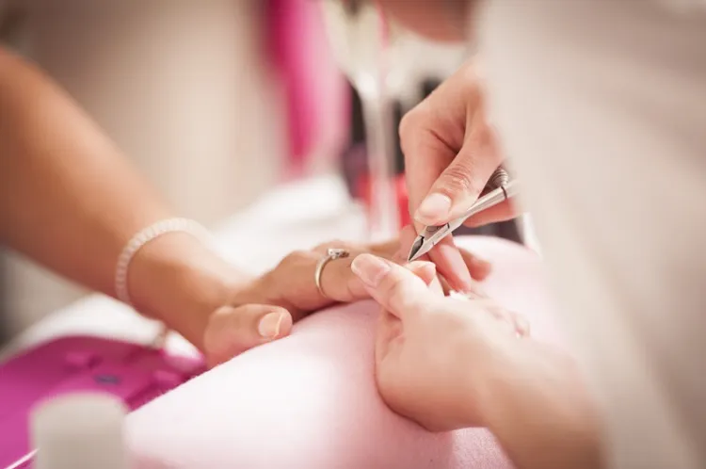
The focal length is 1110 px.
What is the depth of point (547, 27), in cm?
37.0
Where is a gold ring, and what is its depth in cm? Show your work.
Pixel: (324, 262)
Endpoints: (316, 287), (337, 249)
Size in pixels = sqrt((337 - 316)^2 + (287 - 249)^2) = 43 px
Real size ≈ 2.0 cm
Depth = focal length * real size / size in pixels = 1110 * 2.0 / 43 = 51.6 cm
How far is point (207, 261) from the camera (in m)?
0.578
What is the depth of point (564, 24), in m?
0.369
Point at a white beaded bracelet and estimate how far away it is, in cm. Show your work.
Pixel: (146, 239)
Endpoints: (115, 277), (187, 218)
Size in pixels = sqrt((187 - 115)^2 + (277 - 218)^2) = 93 px
Real size ≈ 4.9 cm
Depth = focal length * real size / size in pixels = 1110 * 4.9 / 93 = 58.5 cm
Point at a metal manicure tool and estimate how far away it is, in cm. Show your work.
Pixel: (482, 203)
Endpoints: (407, 258), (515, 180)
Size in pixels = sqrt((515 - 407)^2 + (258 - 180)^2) = 133 px
Real size ≈ 5.5 cm
Depth = focal length * real size / size in pixels = 1110 * 5.5 / 133 = 45.9 cm
